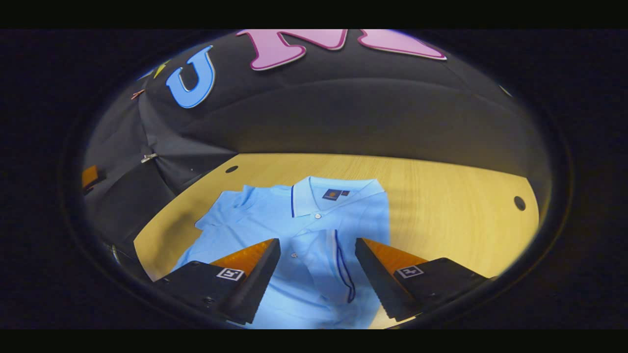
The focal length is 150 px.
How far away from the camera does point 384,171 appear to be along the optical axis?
1.042 ft

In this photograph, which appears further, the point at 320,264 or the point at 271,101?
the point at 271,101

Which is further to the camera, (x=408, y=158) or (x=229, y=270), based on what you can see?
(x=408, y=158)

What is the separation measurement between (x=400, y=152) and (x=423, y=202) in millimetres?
166

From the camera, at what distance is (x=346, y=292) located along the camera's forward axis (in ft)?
0.433

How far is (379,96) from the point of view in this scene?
0.206 meters

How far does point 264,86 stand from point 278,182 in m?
0.281

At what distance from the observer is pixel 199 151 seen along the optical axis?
18.84 inches

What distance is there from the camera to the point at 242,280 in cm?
6.4

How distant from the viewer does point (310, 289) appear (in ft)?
0.479

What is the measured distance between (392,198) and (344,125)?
8.32 inches

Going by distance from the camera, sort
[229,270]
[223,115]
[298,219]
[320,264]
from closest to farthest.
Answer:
[229,270], [320,264], [298,219], [223,115]

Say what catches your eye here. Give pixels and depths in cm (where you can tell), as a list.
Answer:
- light blue shirt (299, 230): 23.1 cm
- wooden counter (441, 196)

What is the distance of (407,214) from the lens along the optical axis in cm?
21.4

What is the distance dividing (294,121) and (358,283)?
40.0 cm

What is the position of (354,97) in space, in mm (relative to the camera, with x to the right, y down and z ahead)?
(79, -204, 229)

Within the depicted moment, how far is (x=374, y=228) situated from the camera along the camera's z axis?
0.206 m

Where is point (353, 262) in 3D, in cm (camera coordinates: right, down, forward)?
(5.3, 11.2, 17.0)
